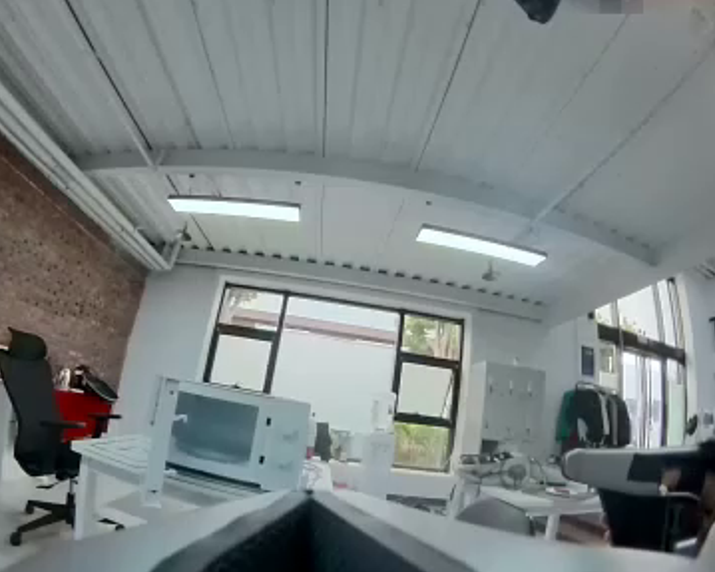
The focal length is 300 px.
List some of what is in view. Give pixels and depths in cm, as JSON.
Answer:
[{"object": "microwave", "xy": [236, 431], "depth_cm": 67.1}]

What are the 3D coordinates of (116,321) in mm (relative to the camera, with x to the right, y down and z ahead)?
(-2869, 319, 2904)

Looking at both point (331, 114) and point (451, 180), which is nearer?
point (331, 114)

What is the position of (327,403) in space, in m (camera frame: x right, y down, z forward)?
(-0.355, 1.478, 3.577)

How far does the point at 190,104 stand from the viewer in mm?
1818

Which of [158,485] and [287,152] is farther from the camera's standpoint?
[287,152]

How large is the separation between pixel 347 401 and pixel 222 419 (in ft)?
10.376

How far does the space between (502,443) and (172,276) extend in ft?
15.250

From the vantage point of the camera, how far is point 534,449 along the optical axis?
10.201 feet

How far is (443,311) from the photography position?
4139mm

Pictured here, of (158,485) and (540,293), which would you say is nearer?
(158,485)

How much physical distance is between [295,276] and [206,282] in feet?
3.951

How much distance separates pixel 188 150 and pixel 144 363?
2646mm

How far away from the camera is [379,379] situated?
149.04 inches

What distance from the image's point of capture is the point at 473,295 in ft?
13.307

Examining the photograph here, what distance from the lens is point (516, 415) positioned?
10.440ft

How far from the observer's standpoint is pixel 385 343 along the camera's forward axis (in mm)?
3984

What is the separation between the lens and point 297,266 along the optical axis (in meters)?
3.811
